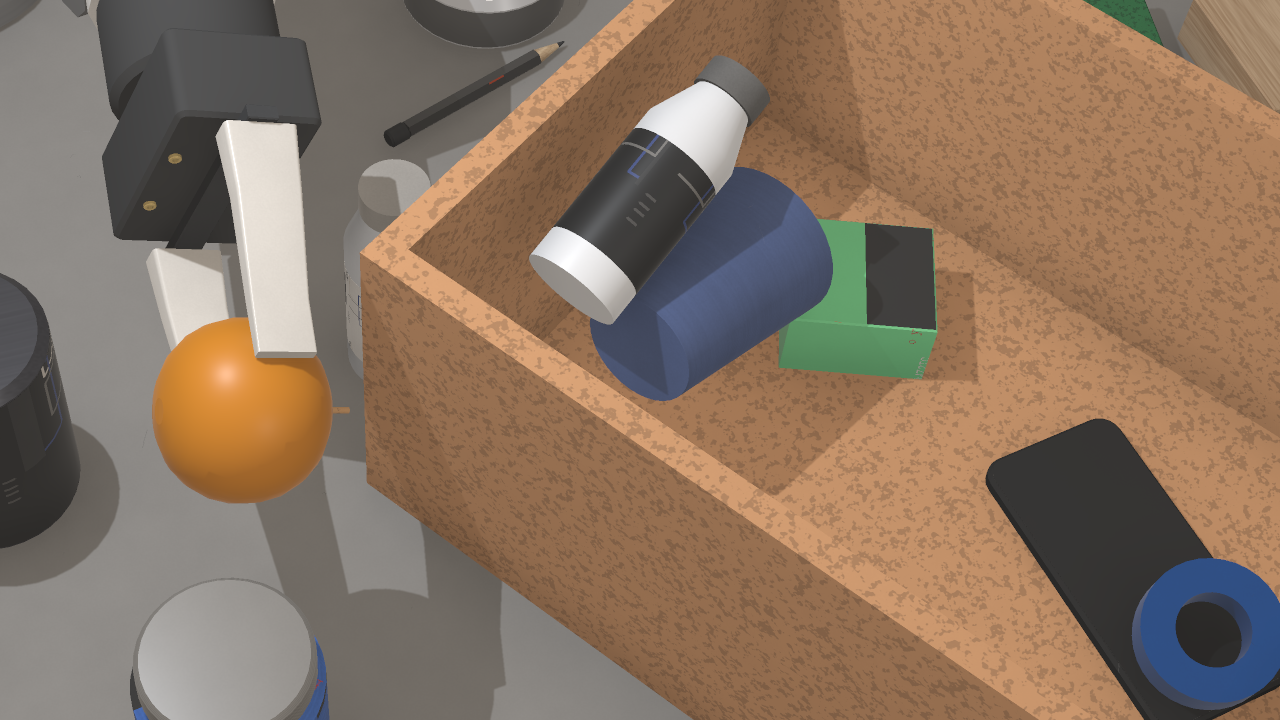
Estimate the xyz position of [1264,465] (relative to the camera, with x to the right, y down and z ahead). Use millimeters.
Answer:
(287, 49, 1030)

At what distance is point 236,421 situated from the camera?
2.574 ft

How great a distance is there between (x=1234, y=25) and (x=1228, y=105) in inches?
9.26

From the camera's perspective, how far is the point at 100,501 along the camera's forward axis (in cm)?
97.2

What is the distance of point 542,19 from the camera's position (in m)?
1.132

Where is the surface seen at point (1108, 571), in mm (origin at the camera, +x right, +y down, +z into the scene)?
(205, 93, 982)

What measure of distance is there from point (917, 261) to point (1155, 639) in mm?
206

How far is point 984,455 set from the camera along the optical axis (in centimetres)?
102.0

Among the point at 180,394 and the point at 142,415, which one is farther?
the point at 142,415

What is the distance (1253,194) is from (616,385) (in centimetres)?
29.3

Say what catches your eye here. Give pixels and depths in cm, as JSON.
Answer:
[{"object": "box", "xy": [870, 305], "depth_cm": 101.3}]

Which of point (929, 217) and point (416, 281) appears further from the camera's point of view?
point (929, 217)

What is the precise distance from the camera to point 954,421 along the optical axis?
3.378ft

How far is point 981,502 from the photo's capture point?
39.62 inches

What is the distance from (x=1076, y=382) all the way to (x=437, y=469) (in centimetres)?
31.2

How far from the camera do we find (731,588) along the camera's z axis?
839 millimetres

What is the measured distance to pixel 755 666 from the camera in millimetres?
869

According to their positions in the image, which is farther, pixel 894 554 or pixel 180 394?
pixel 894 554
